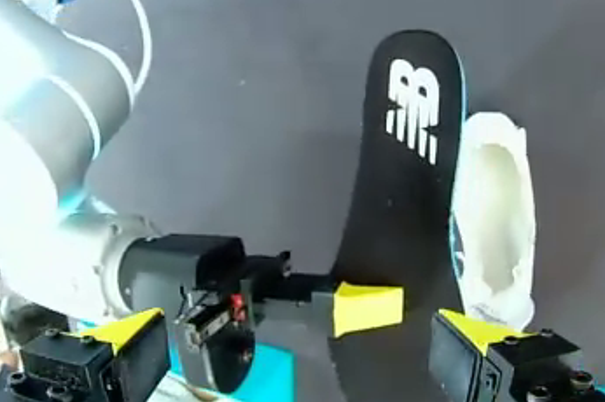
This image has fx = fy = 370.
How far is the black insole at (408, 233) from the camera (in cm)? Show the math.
Physical span ≈ 5.5 cm
Endpoints: (345, 231), (448, 235)
Span in pixels = √((448 - 345)² + (235 - 231)²) = 103 px
Distance = focal length × physical span / span in pixels = 370 × 5.5 / 103 = 19.8 cm
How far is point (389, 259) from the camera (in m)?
0.190
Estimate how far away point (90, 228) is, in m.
0.233
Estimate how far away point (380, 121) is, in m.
0.190
